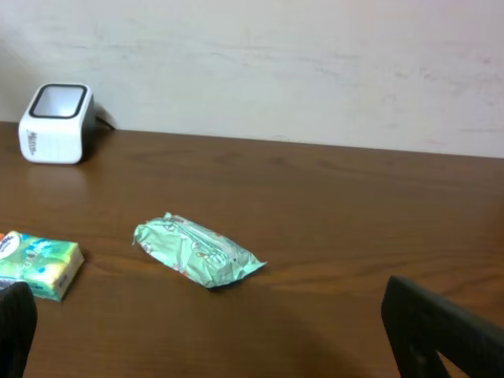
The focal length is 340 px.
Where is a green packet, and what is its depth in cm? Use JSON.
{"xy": [192, 250], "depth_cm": 30.8}
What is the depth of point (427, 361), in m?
0.08
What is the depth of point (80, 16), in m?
0.51
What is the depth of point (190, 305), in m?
0.29
